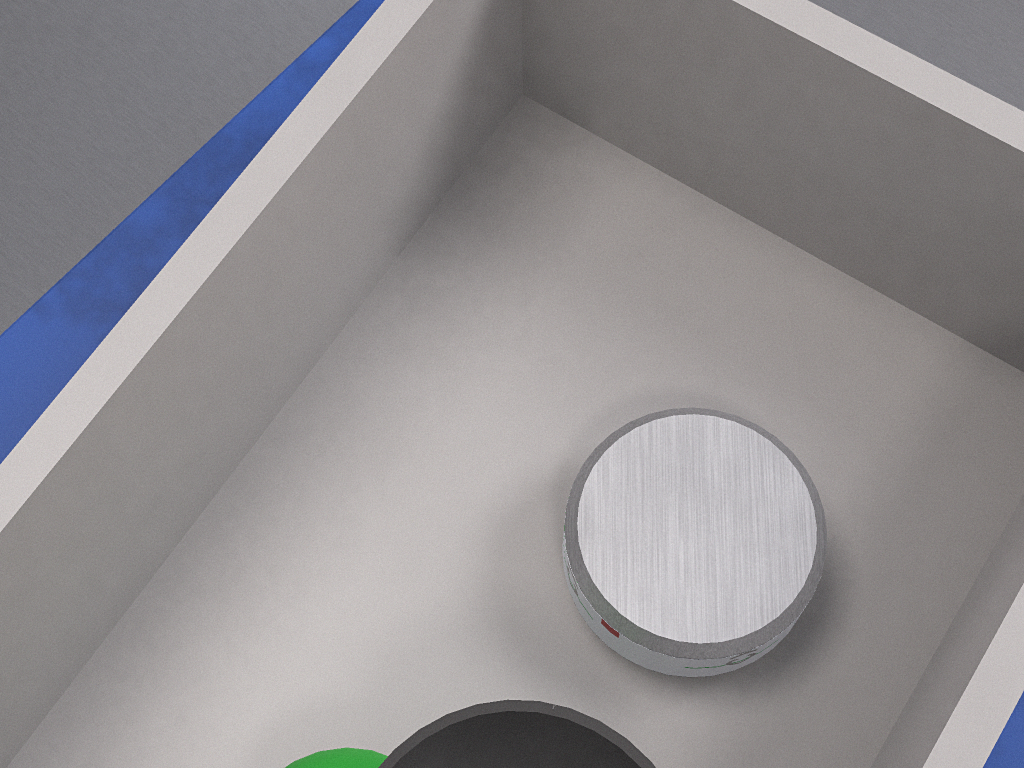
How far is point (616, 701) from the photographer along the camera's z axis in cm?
51.9

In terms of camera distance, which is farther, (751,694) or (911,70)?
(751,694)

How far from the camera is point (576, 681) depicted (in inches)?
20.55

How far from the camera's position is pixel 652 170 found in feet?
1.96

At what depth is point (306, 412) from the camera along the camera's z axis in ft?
1.84

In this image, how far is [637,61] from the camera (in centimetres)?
54.5

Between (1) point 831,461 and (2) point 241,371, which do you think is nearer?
(2) point 241,371

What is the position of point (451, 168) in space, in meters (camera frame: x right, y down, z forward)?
(-0.022, -0.080, 0.584)

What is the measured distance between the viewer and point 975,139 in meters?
0.47

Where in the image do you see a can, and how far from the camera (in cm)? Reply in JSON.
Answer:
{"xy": [693, 541], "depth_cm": 50.4}

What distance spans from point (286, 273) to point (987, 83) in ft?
4.23

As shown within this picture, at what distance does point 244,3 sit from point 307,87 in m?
1.11

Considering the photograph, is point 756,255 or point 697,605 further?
point 756,255

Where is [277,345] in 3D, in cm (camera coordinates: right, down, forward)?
(-7.8, -1.3, 52.5)

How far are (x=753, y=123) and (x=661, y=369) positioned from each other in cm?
9.3

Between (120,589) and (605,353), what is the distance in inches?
7.38

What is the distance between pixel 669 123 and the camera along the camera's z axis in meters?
0.57

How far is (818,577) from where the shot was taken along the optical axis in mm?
503
